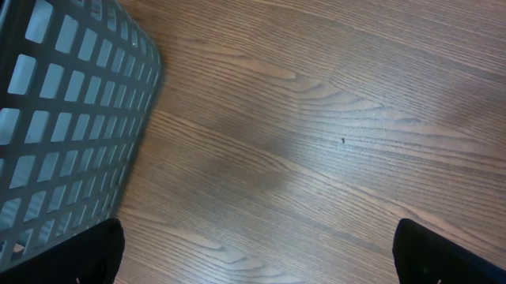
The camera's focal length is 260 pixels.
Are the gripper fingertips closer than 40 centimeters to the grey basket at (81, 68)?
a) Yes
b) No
a
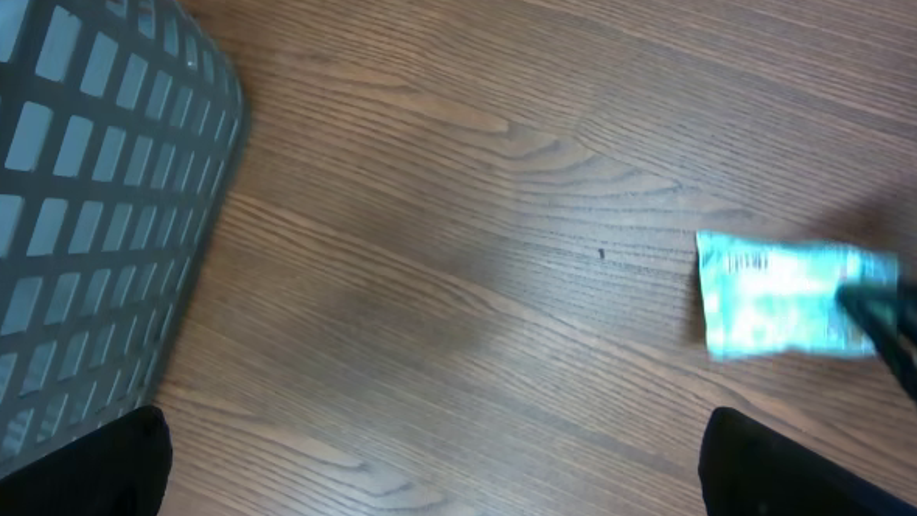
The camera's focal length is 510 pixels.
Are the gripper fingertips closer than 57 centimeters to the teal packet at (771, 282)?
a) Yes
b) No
a
